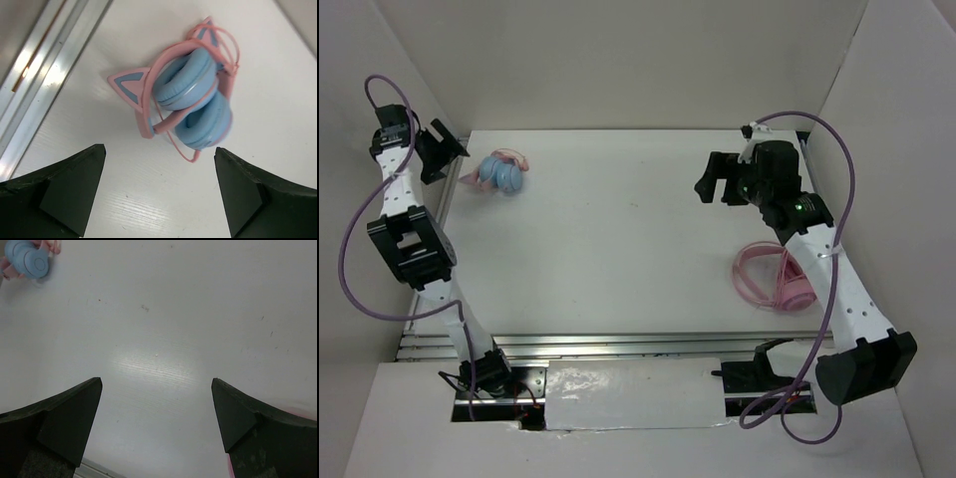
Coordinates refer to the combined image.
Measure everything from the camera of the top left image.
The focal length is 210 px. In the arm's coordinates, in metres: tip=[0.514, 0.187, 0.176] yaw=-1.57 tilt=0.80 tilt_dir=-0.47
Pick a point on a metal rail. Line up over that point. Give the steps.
Metal rail: at (44, 68)
Going straight down, the gripper lands at: (117, 120)
Error right in the picture ≈ -0.083 m
Error up in the picture ≈ 0.067 m
Picture right, in the arm's axes = (cos(yaw), sin(yaw)) = (cos(-1.57), sin(-1.57)) = (0.001, -1.000)
Picture up, in the arm's axes = (-sin(yaw), cos(yaw)) = (1.000, 0.001)
Move = error right * picture right + error up * picture up = -0.083 * (0.001, -1.000) + 0.067 * (1.000, 0.001) = (0.067, 0.083) m
Goal = tip + move = (0.514, 0.187) + (0.067, 0.083) = (0.581, 0.270) m
Length of the move = sqrt(0.067^2 + 0.083^2) = 0.107 m
Lined up before moving (within 0.02 m)? 0.107 >= 0.02, so no
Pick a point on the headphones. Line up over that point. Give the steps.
Headphones: at (190, 96)
Going straight down, the gripper lands at: (117, 120)
Error right in the picture ≈ 0.069 m
Error up in the picture ≈ 0.034 m
Picture right, in the arm's axes = (cos(yaw), sin(yaw)) = (cos(-1.57), sin(-1.57)) = (0.001, -1.000)
Picture up, in the arm's axes = (-sin(yaw), cos(yaw)) = (1.000, 0.001)
Move = error right * picture right + error up * picture up = 0.069 * (0.001, -1.000) + 0.034 * (1.000, 0.001) = (0.034, -0.069) m
Goal = tip + move = (0.514, 0.187) + (0.034, -0.069) = (0.548, 0.118) m
Length of the move = sqrt(0.034^2 + (-0.069)^2) = 0.077 m
Lined up before moving (within 0.02 m)? 0.077 >= 0.02, so no
